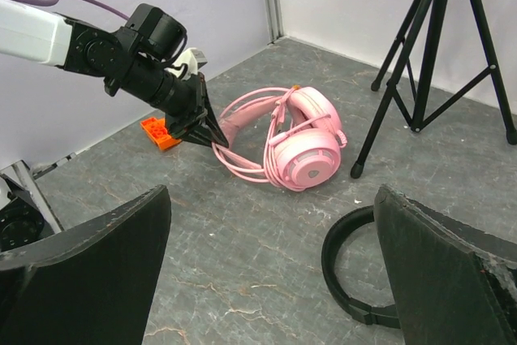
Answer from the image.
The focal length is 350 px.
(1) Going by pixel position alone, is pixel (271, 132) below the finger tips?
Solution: No.
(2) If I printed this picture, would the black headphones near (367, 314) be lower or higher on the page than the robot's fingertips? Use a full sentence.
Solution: The black headphones near (367, 314) is lower in the picture.
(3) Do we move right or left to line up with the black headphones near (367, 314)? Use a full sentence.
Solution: Compared with the jaws, the black headphones near (367, 314) is off to the right.
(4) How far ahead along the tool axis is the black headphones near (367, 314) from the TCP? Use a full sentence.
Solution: The along-axis distance from the fingertips to the black headphones near (367, 314) works out to 2.0 cm.
